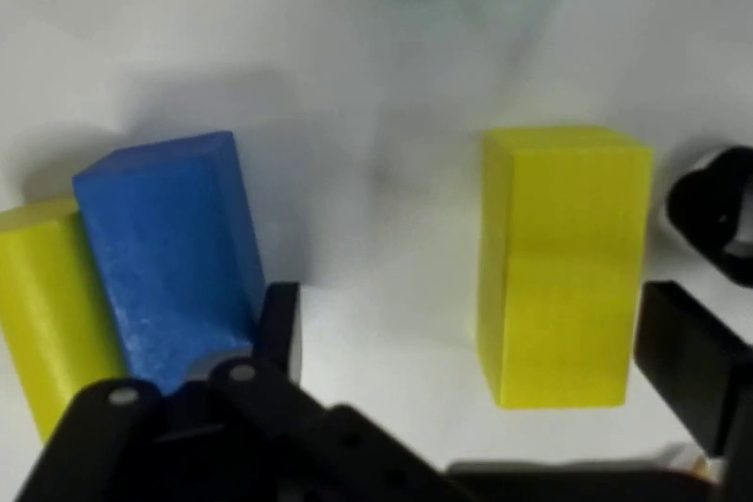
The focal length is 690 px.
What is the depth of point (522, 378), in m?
0.147
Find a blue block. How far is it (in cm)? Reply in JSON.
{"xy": [159, 262], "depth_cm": 14.3}
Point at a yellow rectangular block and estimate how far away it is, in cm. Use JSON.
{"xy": [575, 272], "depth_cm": 13.9}
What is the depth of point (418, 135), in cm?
16.7
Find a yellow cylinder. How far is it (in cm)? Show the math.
Position in the image: (44, 292)
Opposite edges: (3, 334), (105, 298)
Apparent size = √((105 - 3)² + (334 - 298)²) = 108 px
Real size ≈ 2.4 cm
Distance = focal length · real size / apparent size = 690 · 2.4 / 108 = 15.3 cm
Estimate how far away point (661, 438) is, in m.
0.193
